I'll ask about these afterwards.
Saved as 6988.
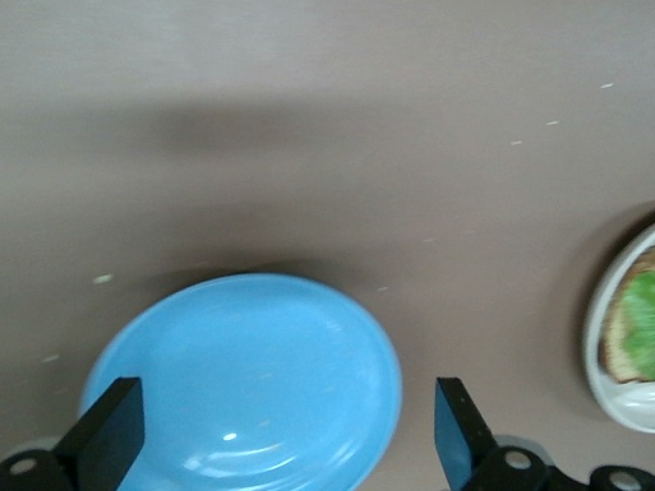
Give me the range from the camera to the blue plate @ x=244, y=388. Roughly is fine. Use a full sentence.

The estimated depth of the blue plate @ x=244, y=388 from the camera is 13 in.

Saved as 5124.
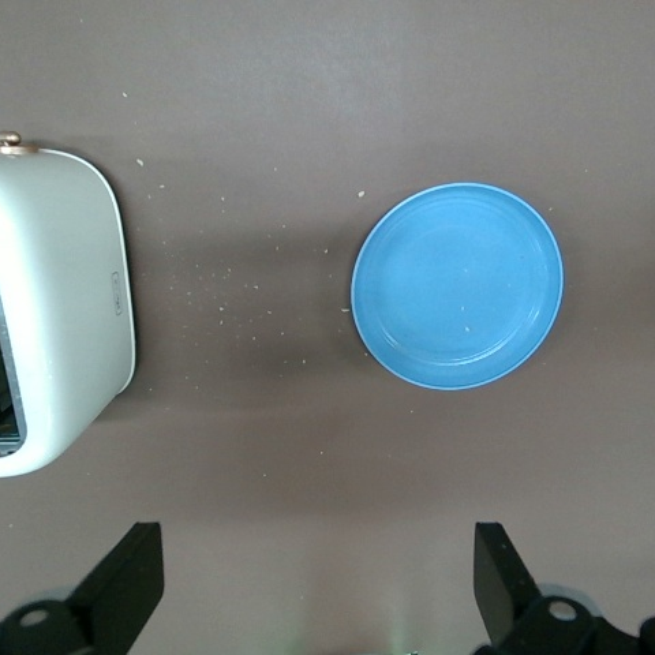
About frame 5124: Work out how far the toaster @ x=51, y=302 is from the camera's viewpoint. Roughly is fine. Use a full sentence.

Relative to the camera, the toaster @ x=51, y=302 sits at a depth of 14 in.

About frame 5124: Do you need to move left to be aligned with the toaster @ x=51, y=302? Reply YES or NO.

YES

